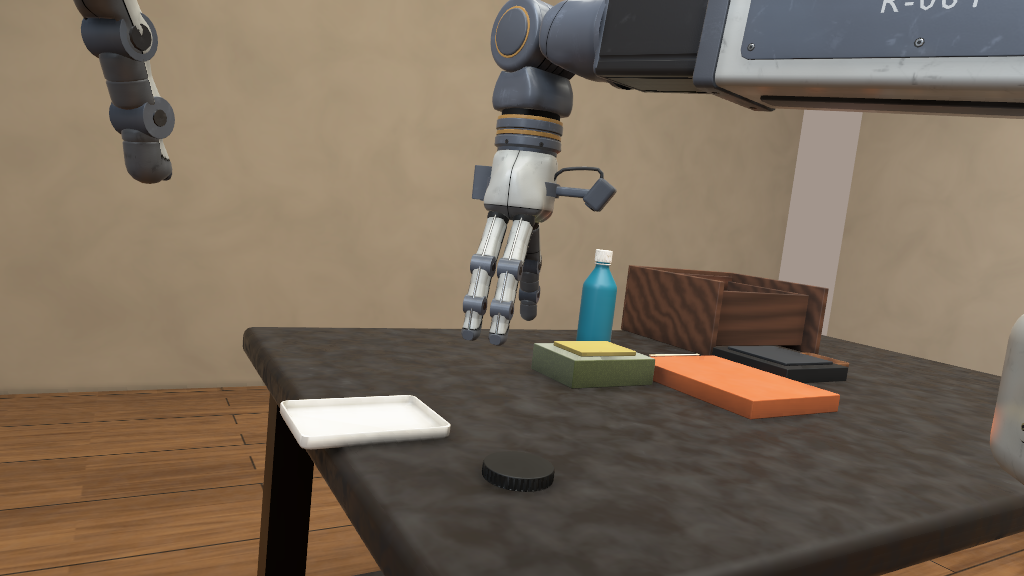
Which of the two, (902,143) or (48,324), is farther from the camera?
(902,143)

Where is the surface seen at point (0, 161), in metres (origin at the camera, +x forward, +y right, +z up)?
(2.809, -2.180, 0.539)

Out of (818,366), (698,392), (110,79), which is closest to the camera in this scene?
(110,79)

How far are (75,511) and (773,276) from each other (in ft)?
15.966

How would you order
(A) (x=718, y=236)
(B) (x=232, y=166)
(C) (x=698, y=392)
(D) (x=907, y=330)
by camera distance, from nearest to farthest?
(C) (x=698, y=392), (B) (x=232, y=166), (D) (x=907, y=330), (A) (x=718, y=236)

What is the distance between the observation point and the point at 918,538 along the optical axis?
2.051 ft

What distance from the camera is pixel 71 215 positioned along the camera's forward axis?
296.1cm

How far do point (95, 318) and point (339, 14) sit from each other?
190.2 cm

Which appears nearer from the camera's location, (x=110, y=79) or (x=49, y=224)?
(x=110, y=79)

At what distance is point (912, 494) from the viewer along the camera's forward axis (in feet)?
2.297

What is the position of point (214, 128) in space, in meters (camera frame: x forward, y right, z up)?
(3.193, -1.441, 0.772)

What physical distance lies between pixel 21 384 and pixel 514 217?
3297mm

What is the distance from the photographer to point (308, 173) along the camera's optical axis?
3.440 meters

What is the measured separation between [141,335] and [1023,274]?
15.707ft

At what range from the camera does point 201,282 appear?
3.265m

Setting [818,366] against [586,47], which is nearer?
[586,47]

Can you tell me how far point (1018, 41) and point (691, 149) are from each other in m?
4.628

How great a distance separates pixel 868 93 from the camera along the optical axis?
1.183ft

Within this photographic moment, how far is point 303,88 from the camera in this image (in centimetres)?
336.6

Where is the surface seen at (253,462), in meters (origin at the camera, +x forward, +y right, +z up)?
(2.498, -0.980, -0.661)

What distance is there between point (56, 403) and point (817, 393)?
3.125m

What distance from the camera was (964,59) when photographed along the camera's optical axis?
0.313 metres

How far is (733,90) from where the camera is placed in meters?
0.420
